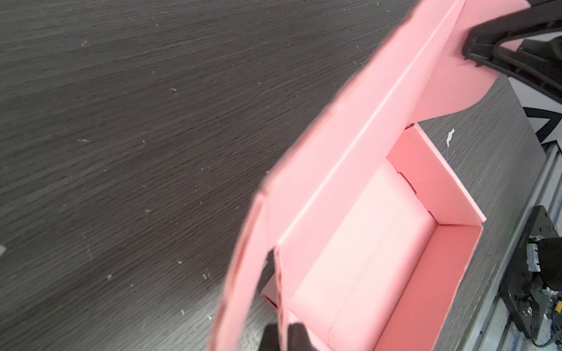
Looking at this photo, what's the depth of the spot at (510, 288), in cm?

34.6cm

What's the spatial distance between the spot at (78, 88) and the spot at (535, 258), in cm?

51.8cm

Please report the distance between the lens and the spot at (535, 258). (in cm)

38.7cm

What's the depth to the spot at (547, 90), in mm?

161mm

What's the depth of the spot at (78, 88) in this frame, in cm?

17.0cm

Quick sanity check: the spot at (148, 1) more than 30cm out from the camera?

no

